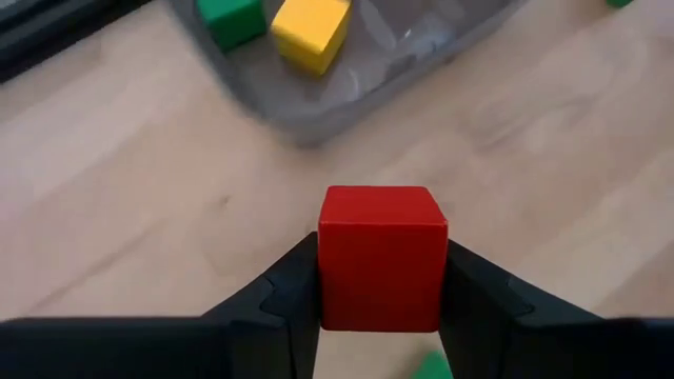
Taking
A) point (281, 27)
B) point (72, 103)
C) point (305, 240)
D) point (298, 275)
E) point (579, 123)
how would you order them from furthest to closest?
point (579, 123) > point (72, 103) > point (281, 27) > point (305, 240) > point (298, 275)

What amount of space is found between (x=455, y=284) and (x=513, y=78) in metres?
0.186

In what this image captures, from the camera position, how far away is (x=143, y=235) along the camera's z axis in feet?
0.617

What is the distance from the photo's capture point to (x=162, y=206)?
190 millimetres

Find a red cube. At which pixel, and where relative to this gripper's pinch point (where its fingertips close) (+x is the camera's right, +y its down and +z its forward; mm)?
[381, 254], offset (-1, -5, -32)

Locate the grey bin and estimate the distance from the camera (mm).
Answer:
(315,105), 203 mm

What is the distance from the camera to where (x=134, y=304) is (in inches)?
7.27

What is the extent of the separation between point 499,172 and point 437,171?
0.040 metres

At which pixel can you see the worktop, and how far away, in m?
(125, 200), 0.189 m

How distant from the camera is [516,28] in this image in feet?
0.718

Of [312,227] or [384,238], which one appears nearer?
[384,238]

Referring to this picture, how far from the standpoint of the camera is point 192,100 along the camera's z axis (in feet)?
0.645

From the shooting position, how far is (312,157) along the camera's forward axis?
20.0cm

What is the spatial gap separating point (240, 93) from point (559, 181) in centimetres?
20.3

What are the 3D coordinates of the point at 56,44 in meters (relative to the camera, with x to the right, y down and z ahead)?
(-0.160, -0.083, 0.190)

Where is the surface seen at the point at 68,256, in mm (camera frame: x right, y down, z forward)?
(-148, 35, 184)

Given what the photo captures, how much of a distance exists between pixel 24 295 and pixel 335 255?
200mm

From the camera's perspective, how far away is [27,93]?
189mm

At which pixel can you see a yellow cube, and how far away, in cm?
(306, 31), 17.0 cm

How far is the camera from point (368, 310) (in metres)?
0.082

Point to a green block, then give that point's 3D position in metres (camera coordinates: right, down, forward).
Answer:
(233, 19), at (-0.055, -0.089, 0.174)

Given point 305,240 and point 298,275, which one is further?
point 305,240
